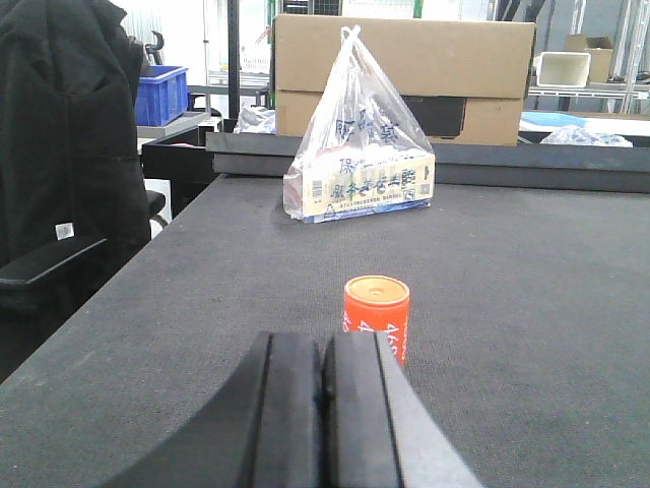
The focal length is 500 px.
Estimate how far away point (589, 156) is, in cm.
89.6
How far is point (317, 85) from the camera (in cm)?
88.6
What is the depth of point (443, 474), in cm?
6.8
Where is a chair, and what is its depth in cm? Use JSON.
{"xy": [61, 154], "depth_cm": 93.4}
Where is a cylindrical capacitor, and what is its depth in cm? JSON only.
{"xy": [376, 316], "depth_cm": 33.4}
